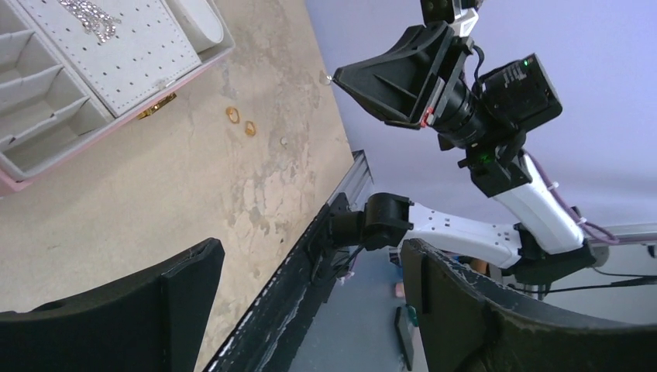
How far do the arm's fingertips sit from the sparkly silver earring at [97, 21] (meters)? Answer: 0.209 m
